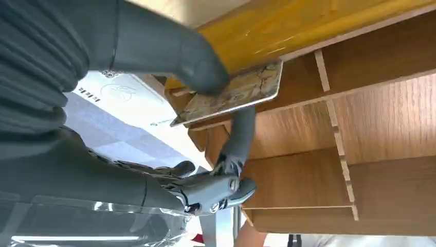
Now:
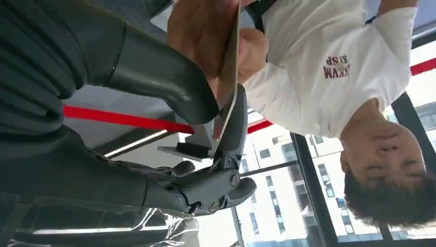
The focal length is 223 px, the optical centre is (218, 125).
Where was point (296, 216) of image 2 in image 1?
out of view
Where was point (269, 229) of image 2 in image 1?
out of view
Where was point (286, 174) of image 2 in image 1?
out of view
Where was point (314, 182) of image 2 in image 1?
out of view
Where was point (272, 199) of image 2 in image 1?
out of view
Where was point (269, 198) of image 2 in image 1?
out of view
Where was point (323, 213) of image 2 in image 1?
out of view
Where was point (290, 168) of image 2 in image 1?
out of view
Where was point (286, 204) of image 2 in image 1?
out of view
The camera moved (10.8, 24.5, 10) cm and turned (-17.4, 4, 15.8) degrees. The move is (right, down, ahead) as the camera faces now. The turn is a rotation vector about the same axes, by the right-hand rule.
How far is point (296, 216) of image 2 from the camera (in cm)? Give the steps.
In image 1: out of view, so can't triangulate
Depth by eye: about 343.5 cm
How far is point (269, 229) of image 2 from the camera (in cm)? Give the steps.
In image 1: out of view, so can't triangulate
Depth by eye: about 355.2 cm
